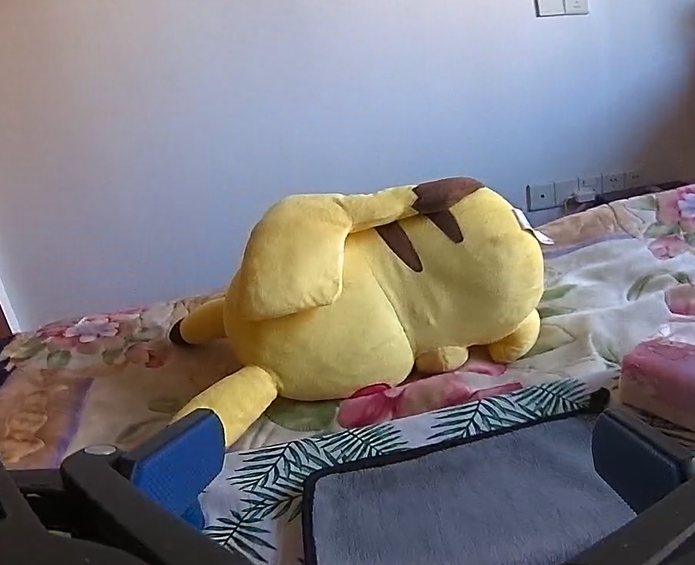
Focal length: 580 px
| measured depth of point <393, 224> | 66.4 cm |
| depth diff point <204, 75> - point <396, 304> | 85.7 cm |
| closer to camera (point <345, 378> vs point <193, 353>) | Point <345, 378> |
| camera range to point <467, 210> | 65.8 cm |
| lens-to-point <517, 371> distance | 65.7 cm |
